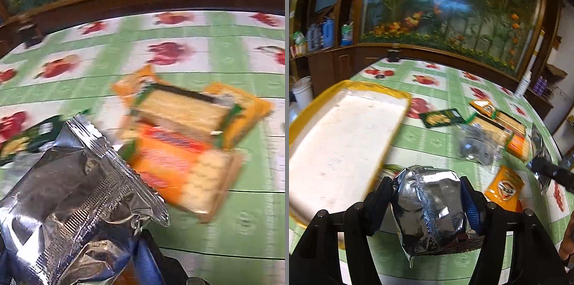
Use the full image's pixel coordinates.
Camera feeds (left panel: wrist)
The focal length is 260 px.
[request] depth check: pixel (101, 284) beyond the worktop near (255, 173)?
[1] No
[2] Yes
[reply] [1] No
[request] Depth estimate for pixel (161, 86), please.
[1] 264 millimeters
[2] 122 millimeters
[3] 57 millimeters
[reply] [1] 264 millimeters
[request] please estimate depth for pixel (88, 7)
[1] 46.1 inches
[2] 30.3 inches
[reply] [1] 46.1 inches
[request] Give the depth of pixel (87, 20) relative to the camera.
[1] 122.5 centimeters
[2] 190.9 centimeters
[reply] [1] 122.5 centimeters
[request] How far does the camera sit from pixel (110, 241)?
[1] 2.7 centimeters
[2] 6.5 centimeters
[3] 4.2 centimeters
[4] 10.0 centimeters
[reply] [4] 10.0 centimeters
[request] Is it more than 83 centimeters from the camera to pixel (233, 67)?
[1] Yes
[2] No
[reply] [2] No
